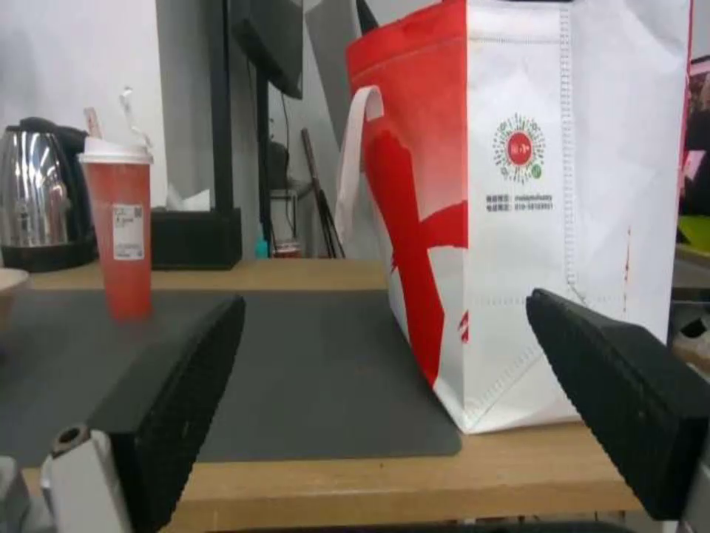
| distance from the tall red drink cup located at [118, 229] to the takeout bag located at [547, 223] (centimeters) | 54 |
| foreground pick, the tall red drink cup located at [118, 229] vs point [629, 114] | point [629, 114] |
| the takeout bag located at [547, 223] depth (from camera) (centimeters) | 29 |
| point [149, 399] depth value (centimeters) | 7 |
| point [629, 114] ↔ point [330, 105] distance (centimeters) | 187 |
